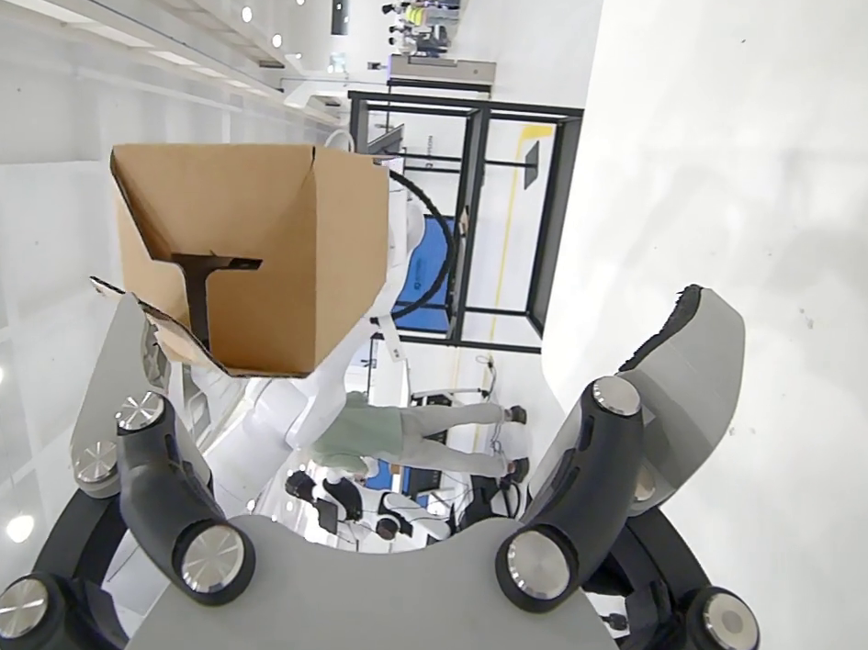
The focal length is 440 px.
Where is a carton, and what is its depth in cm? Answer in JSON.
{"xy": [289, 246], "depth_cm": 15.9}
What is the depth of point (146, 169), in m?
0.160
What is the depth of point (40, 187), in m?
3.508
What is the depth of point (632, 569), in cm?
7.5
